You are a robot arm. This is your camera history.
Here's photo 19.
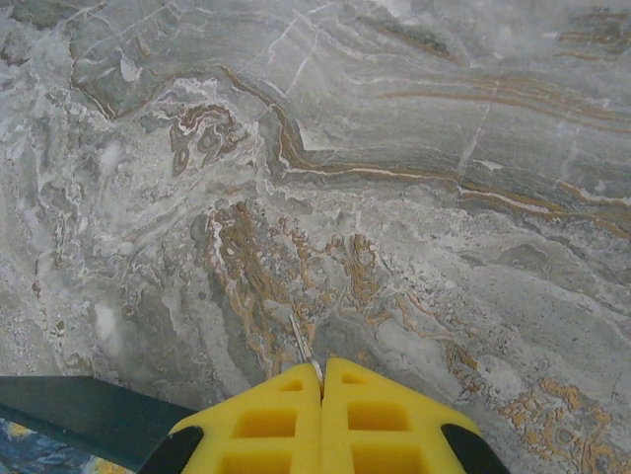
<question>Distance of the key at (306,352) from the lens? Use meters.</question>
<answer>0.166</answer>
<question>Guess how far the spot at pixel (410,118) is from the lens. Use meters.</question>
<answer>0.188</answer>
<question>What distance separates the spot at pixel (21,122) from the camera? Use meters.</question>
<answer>0.285</answer>
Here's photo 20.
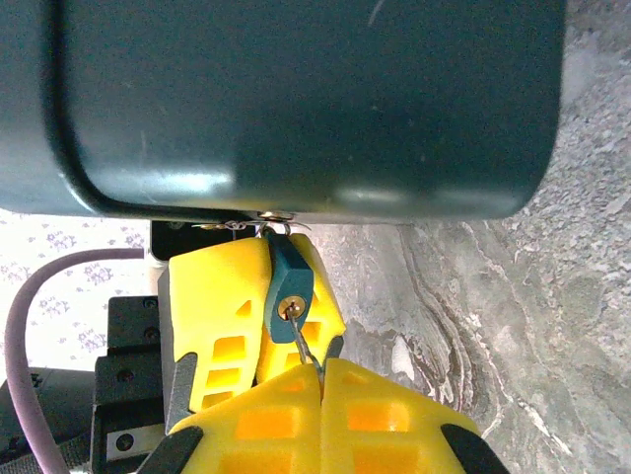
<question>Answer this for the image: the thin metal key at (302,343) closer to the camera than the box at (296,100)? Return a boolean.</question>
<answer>false</answer>
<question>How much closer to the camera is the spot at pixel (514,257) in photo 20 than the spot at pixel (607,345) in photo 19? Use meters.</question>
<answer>0.024</answer>
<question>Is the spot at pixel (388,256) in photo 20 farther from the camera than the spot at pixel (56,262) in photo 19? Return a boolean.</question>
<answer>false</answer>
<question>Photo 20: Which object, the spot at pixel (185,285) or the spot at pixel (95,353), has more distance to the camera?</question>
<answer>spot at pixel (95,353)</answer>
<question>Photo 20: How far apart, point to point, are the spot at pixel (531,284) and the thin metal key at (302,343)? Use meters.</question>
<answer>0.064</answer>
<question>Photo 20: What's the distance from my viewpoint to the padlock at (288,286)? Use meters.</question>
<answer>0.103</answer>
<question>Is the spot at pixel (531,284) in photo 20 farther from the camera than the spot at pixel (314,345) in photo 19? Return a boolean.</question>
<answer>false</answer>
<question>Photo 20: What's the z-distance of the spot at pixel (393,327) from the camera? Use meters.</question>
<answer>0.184</answer>
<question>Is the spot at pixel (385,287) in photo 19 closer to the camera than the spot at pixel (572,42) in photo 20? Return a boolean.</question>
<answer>false</answer>
